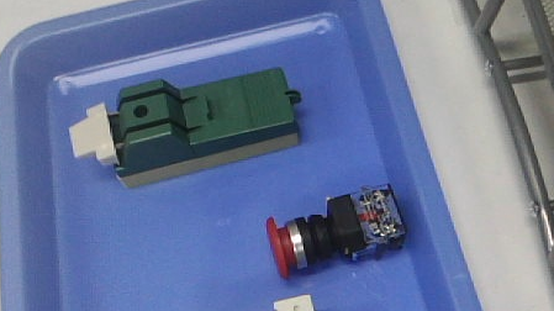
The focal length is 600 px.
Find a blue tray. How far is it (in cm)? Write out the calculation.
Position in the image: (109, 264)
Edge pixels: (3, 299), (442, 194)
Apparent size = √((442 - 3)² + (299 - 194)²) = 451 px
True size ≈ 26.1 cm
Depth = focal length · true size / apparent size = 600 · 26.1 / 451 = 34.7 cm
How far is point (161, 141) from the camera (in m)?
0.361
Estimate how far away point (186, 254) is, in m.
0.381
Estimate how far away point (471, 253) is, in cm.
36.7
